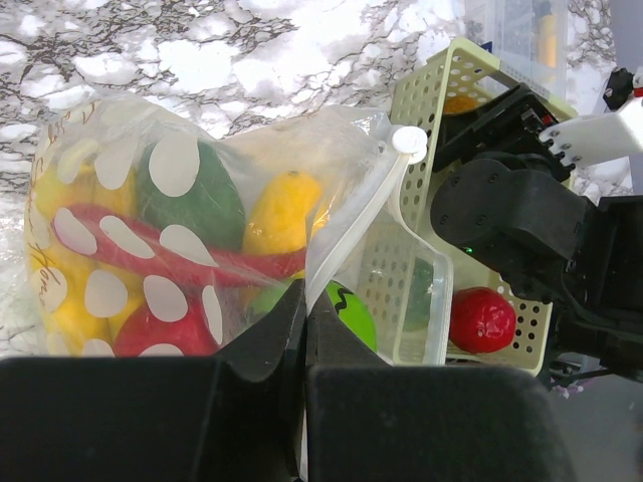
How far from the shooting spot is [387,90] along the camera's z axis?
15.99 inches

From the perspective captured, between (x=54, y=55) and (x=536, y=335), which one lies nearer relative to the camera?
(x=54, y=55)

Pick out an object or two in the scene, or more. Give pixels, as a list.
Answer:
- bag [152, 230]

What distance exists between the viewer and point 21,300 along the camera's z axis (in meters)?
0.27

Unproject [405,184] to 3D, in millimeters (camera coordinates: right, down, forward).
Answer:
(73, -55, 354)

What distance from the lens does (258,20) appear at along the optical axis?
337 mm

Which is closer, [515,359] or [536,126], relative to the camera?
[536,126]

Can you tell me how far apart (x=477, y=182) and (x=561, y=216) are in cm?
5.0

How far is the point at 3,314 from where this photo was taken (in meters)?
0.26

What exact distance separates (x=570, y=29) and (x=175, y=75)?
0.56 m

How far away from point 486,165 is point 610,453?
697mm

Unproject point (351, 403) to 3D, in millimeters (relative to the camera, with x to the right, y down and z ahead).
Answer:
(2, 12, 31)

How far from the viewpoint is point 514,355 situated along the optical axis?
17.23 inches

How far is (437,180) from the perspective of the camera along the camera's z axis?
0.41 metres

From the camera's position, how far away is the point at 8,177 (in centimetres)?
26.0

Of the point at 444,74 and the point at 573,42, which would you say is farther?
the point at 573,42

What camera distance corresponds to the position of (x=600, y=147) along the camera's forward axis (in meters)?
0.27

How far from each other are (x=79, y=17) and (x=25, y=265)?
17.8 cm
